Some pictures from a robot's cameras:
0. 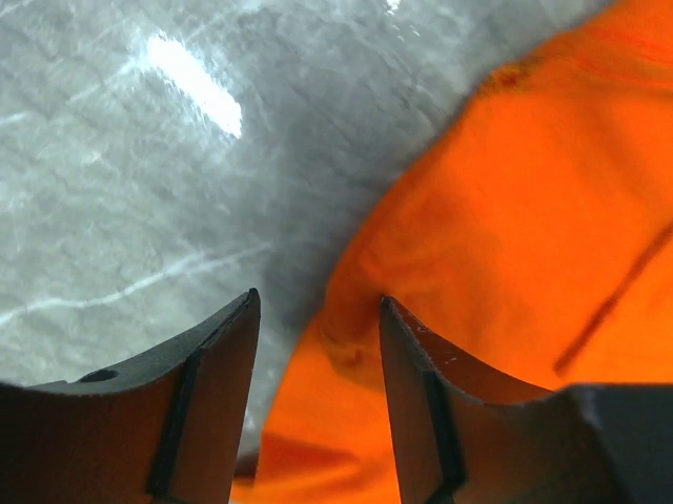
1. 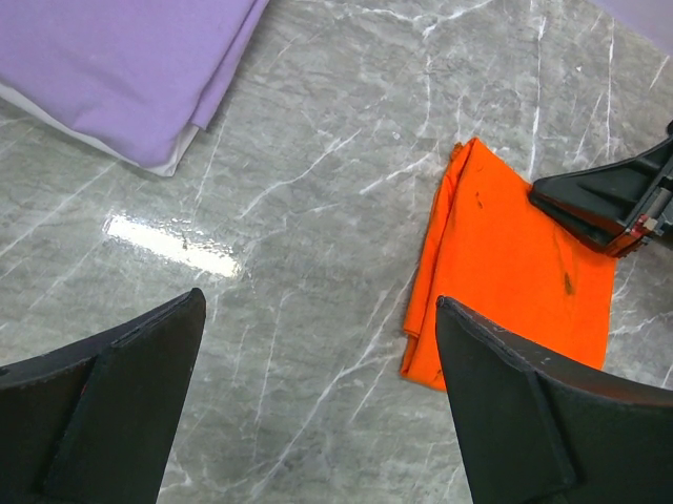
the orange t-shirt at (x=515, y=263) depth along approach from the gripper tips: 0.142 m
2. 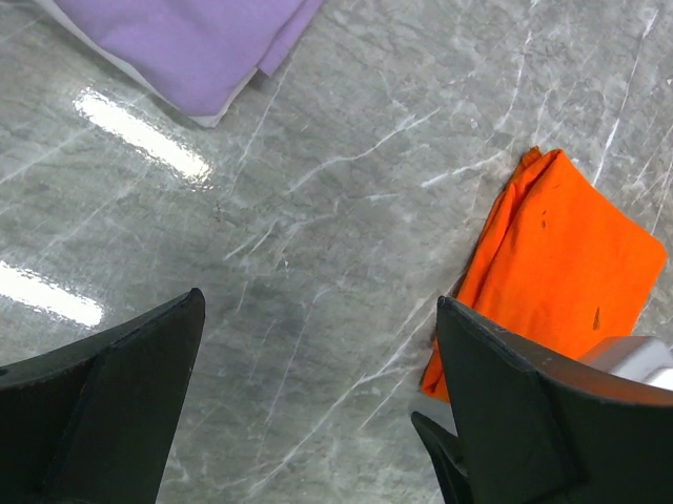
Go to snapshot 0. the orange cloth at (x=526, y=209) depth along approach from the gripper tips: 0.023 m
